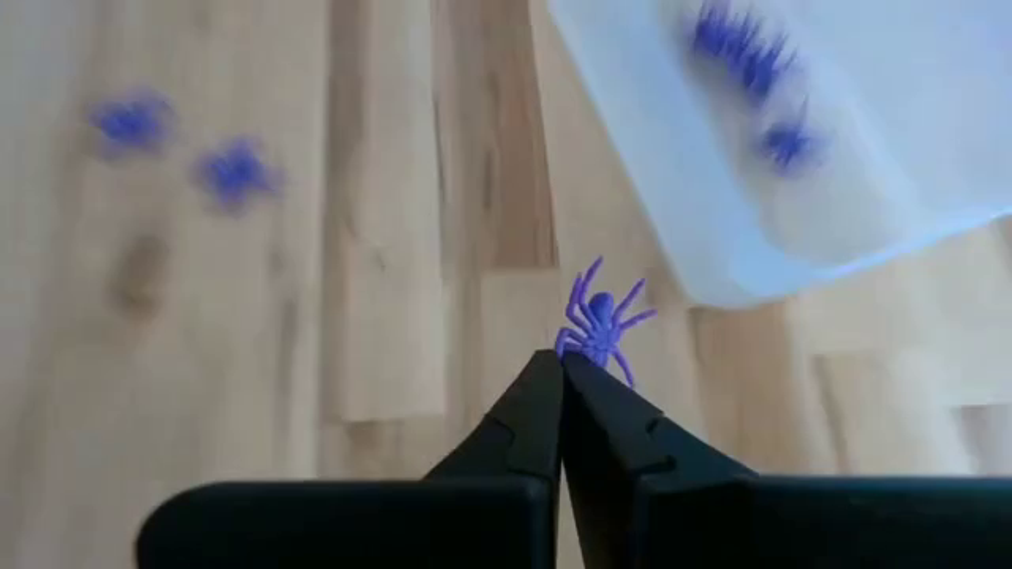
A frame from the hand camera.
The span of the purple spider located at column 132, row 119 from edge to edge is 0.03 metres.
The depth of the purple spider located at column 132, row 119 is 0.20 metres.
